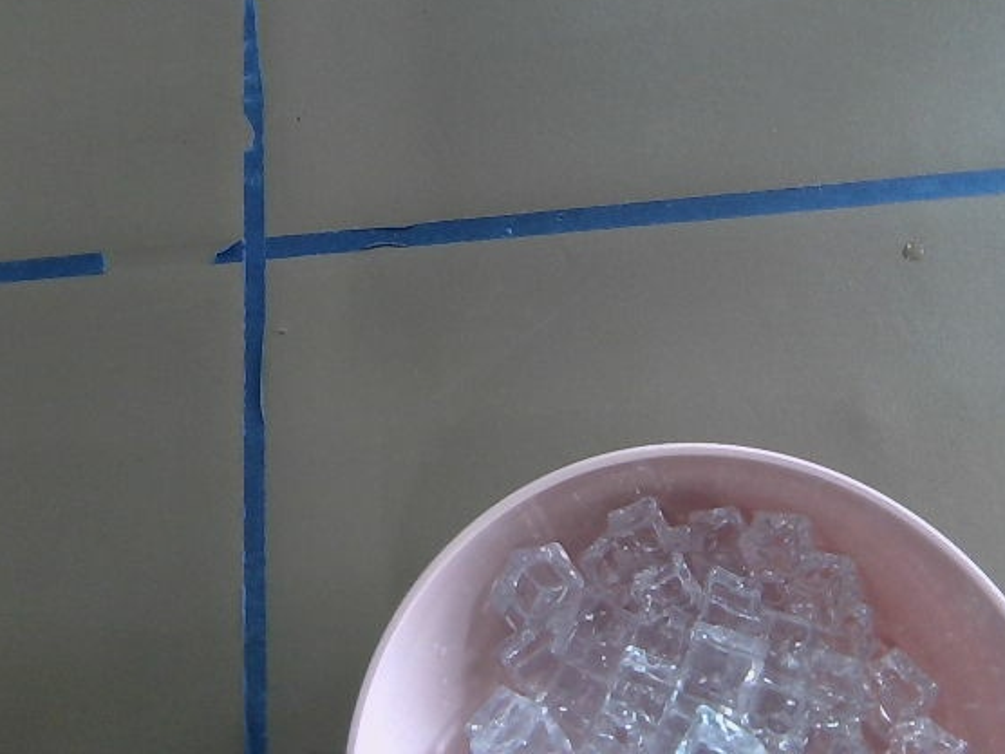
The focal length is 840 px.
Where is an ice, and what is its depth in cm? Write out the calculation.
Location: (539, 586)
Opposite edges: (499, 611), (572, 563)
Size in pixels = √((572 − 499)² + (611 − 563)²) = 87 px
True size ≈ 3.1 cm
Distance from the camera = focal length × true size / size in pixels = 840 × 3.1 / 87 = 29.9 cm
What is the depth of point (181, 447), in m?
0.364
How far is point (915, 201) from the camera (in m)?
0.337
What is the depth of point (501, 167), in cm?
36.1
